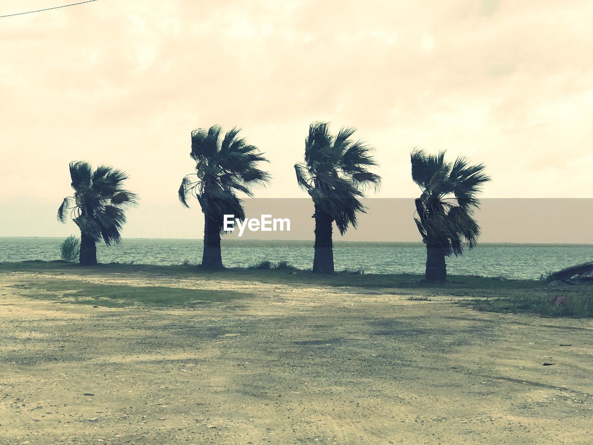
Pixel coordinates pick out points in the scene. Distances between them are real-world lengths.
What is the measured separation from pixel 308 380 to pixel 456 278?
68.4 feet

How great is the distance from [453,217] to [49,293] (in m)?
16.0

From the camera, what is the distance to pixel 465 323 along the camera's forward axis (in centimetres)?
1231

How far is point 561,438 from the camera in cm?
530

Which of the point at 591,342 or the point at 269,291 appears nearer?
the point at 591,342

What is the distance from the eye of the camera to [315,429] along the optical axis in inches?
216

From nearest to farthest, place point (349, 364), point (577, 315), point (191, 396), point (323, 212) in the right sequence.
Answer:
point (191, 396) → point (349, 364) → point (577, 315) → point (323, 212)

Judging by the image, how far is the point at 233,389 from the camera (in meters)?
6.82

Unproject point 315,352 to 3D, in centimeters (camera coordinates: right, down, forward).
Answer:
(29, 200, 912)

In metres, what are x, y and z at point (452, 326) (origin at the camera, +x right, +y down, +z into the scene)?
(3.17, 2.10, 11.95)

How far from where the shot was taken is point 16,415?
5.73m

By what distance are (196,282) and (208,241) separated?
8.56 m

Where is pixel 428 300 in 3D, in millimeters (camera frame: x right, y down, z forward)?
(3964, 2326, 17672)

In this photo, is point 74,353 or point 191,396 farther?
point 74,353

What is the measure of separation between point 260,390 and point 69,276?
2238 cm

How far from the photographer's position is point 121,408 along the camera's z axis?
19.8 ft

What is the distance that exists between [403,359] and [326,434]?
353 cm

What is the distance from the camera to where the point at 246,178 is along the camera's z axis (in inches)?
1296

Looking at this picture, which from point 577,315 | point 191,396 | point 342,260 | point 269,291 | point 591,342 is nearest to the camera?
point 191,396

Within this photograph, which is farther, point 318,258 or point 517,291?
point 318,258

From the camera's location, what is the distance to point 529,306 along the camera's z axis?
49.2 feet

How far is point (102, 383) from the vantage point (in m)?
7.03

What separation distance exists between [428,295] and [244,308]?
23.4ft
